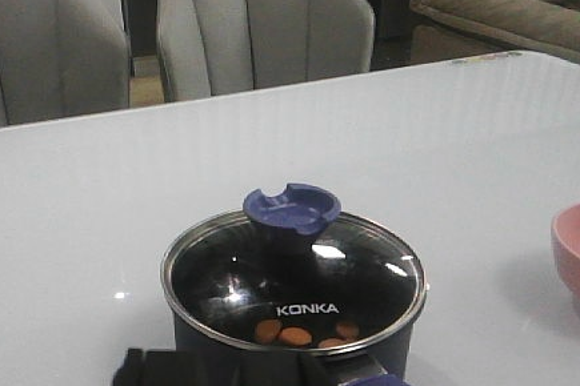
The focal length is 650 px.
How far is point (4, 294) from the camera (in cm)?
56.8
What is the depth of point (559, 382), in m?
0.459
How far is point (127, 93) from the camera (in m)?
1.293
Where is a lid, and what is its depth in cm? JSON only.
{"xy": [332, 288], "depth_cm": 40.1}
